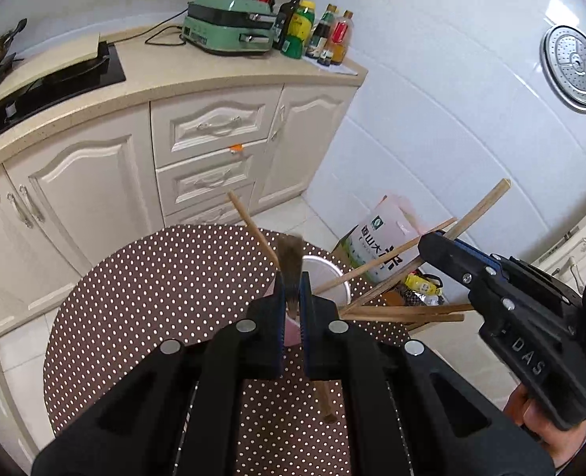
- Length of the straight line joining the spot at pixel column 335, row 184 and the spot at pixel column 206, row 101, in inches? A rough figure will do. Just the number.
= 32
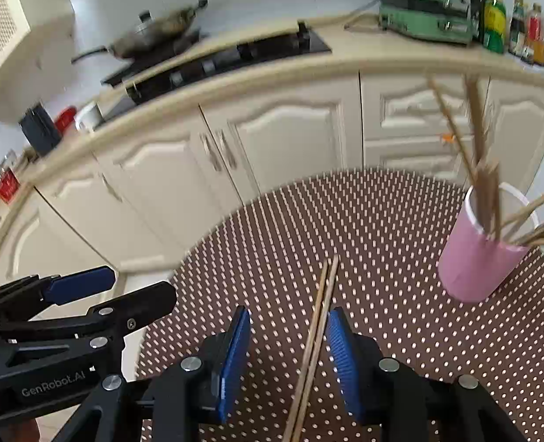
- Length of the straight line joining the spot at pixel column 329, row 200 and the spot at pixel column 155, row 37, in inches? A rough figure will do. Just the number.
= 30
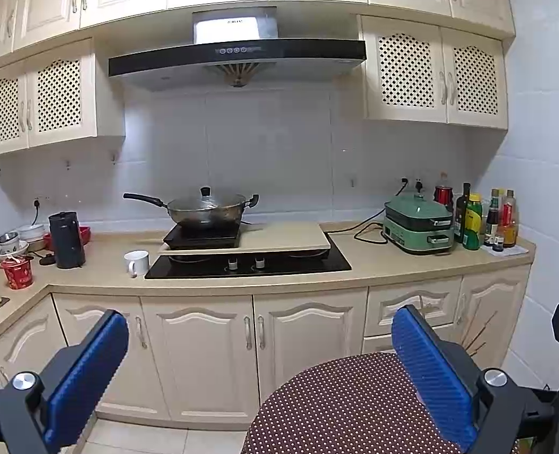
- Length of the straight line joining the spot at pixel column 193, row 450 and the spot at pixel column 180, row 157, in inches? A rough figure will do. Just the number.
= 54
